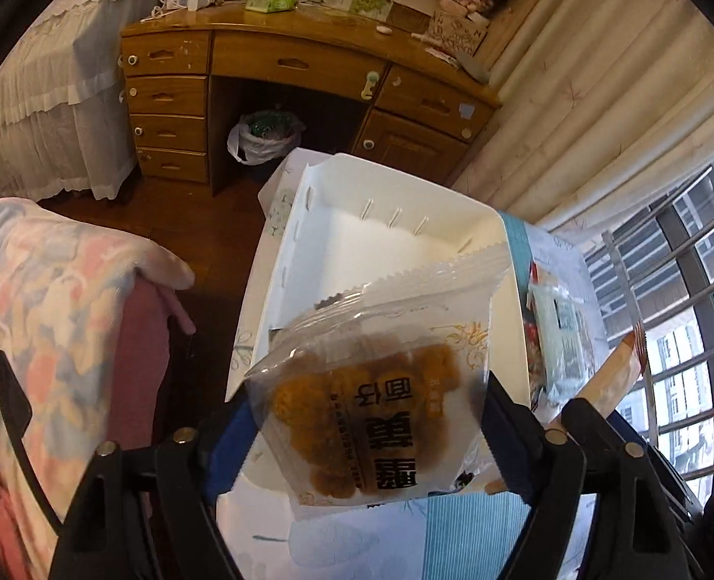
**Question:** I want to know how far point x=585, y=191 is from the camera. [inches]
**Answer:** 16.4 inches.

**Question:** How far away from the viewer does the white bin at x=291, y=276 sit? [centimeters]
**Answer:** 31.9 centimeters.

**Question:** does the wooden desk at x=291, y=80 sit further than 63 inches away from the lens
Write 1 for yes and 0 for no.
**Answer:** 0

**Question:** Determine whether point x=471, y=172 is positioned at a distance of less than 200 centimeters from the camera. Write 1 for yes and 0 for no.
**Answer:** 1

